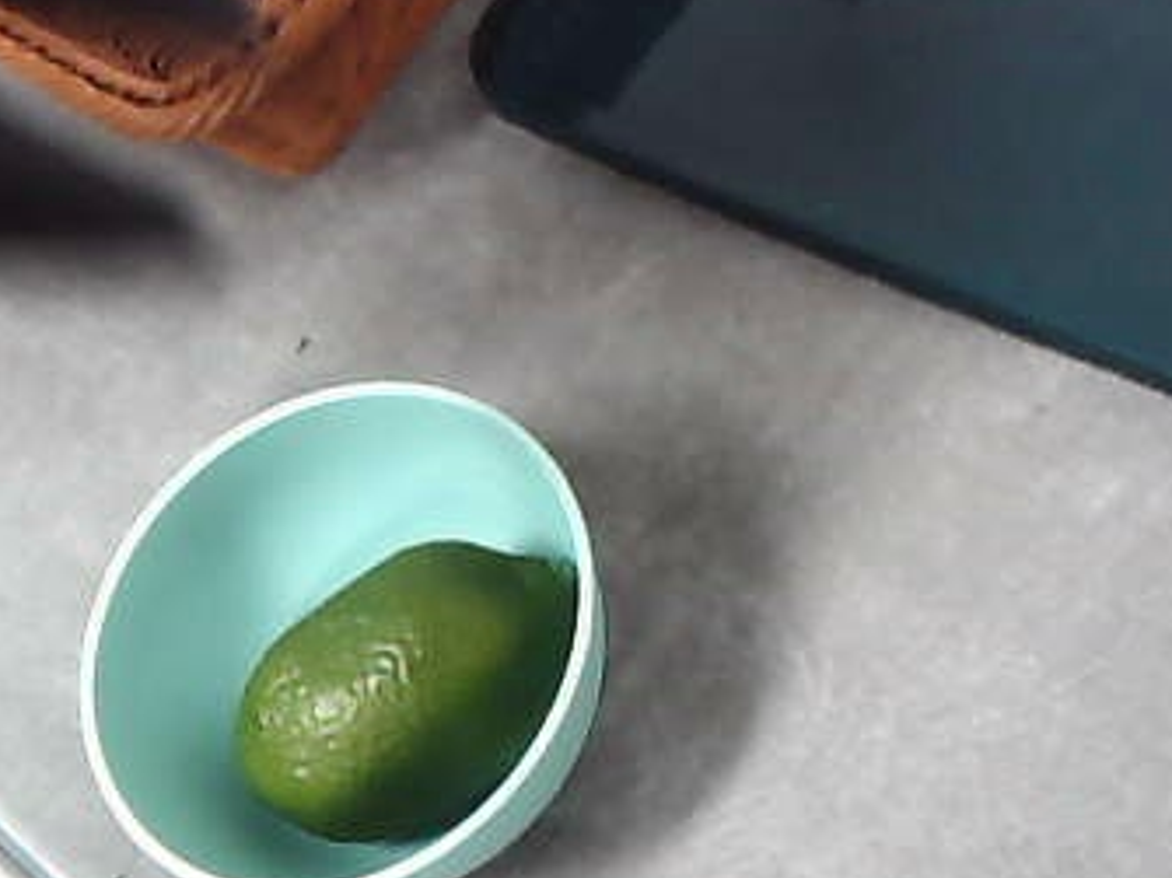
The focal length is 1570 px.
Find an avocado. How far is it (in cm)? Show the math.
Position in the image: (404, 690)
Endpoints: (284, 817), (544, 557)
Apparent span = √((544 - 284)² + (817 - 557)²) = 368 px
Actual span ≈ 8.0 cm
Distance = focal length · actual span / apparent span = 1570 · 8.0 / 368 = 34.1 cm
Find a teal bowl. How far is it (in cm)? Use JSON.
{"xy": [166, 596], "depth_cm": 36.4}
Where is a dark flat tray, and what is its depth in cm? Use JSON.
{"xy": [1100, 89], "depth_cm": 37.1}
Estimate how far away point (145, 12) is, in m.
0.233
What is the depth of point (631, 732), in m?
0.360
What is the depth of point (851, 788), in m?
0.336
